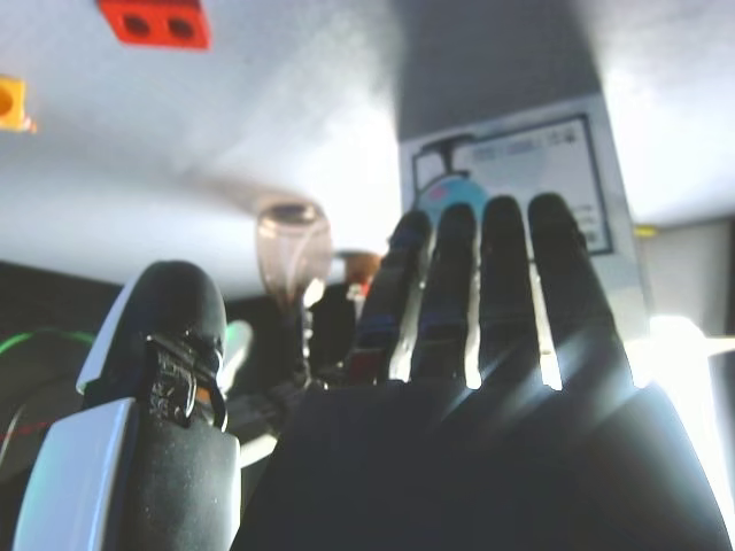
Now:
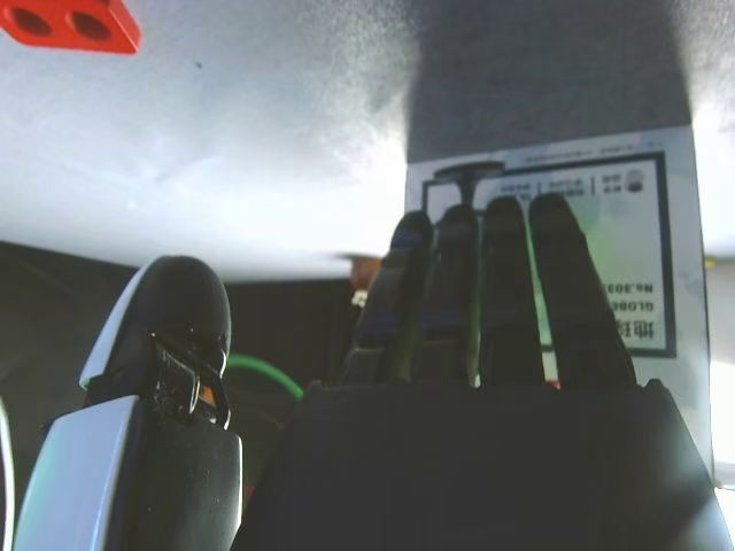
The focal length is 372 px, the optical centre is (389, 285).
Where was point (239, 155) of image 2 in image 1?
[265, 143]
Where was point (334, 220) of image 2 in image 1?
[337, 212]
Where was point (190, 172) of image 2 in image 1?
[221, 164]
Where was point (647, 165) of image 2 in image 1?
[576, 123]
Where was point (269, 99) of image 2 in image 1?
[296, 87]
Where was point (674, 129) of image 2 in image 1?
[591, 96]
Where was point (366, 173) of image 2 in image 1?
[366, 156]
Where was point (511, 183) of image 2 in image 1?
[481, 148]
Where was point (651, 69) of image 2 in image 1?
[565, 48]
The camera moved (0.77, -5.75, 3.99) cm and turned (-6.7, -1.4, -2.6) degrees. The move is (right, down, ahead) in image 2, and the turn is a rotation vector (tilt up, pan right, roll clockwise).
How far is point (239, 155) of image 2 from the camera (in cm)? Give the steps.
In image 1: (265, 143)
Lens distortion: small
Without the rotation = (265, 143) rotated by (6.7, 1.4, 2.6) degrees = (276, 86)
Shift in y = 86 − 155 = -69 px
Pixels from centre = 86 − 285 = -199 px
Depth = (focal length × move down − pixels from centre × move ahead) ÷ shift = (372 × (-5.75) − (-199) × 3.99) ÷ (-69) = (-2139 − (-794.01)) ÷ (-69) = -1344.99 ÷ (-69) = 19.5 cm
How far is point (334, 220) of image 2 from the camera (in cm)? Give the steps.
In image 1: (337, 212)
Lens distortion: small
Without the rotation = (337, 212) rotated by (6.7, 1.4, 2.6) degrees = (349, 164)
Shift in y = 164 − 220 = -56 px
Pixels from centre = 164 − 285 = -121 px
Depth = (focal length × move down − pixels from centre × move ahead) ÷ shift = (372 × (-5.75) − (-121) × 3.99) ÷ (-56) = (-2139 − (-482.79)) ÷ (-56) = -1656.21 ÷ (-56) = 29.6 cm
